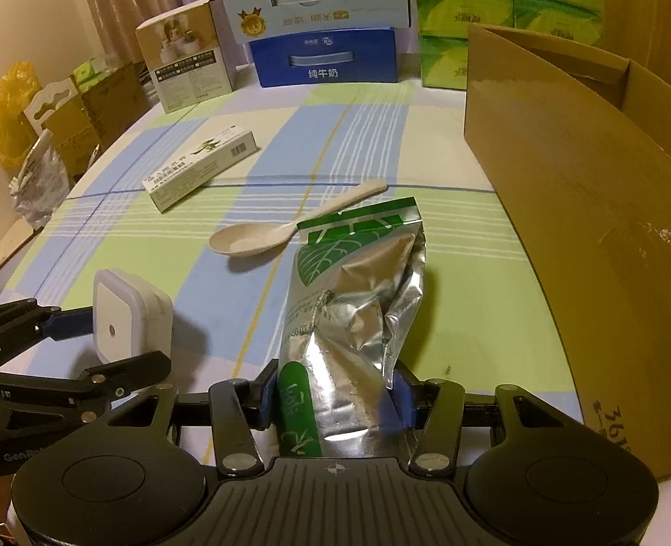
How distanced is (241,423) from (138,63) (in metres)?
1.607

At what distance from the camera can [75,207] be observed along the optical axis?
0.349m

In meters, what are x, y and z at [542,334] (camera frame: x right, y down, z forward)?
(0.123, 0.035, 0.166)

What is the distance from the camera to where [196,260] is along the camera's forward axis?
24.2cm

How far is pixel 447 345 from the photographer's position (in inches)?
6.81

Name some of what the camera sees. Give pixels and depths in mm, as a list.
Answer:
- open brown cardboard box [578,203]: 130 mm

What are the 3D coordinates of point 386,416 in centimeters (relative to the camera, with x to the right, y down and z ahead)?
(1.6, 4.5, 9.5)

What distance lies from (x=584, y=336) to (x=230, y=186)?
309 mm

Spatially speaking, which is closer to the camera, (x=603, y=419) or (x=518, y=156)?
(x=603, y=419)

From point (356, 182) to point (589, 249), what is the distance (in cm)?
19.5

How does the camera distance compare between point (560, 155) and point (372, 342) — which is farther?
point (560, 155)

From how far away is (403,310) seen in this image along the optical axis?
13.2 cm

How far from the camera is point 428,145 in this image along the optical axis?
30.3cm

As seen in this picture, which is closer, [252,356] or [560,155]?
[560,155]

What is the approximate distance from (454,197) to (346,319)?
0.181m

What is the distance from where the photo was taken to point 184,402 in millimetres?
81

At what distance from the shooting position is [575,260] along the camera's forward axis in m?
0.141

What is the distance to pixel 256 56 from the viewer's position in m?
0.429
